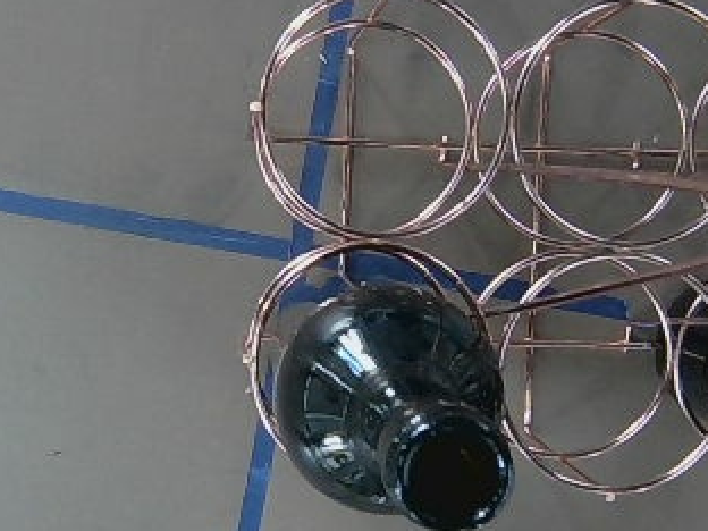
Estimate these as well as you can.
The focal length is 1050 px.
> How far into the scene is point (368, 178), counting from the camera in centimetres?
47.5 cm
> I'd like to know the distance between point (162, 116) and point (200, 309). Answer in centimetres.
8.7 cm
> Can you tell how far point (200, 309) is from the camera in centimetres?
46.9 cm
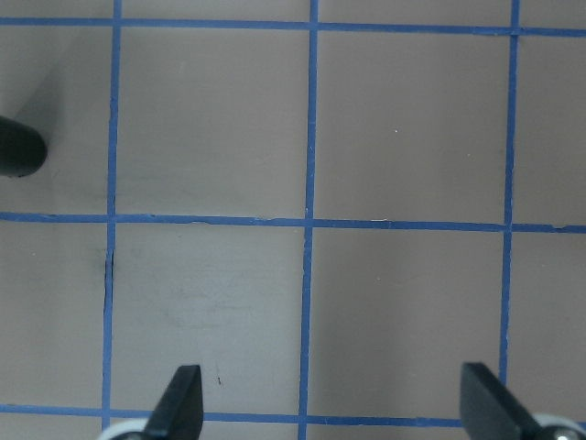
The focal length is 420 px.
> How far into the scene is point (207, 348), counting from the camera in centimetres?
51.4 cm
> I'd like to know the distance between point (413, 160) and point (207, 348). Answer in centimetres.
33.7 cm
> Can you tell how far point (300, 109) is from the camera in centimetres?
51.3 cm
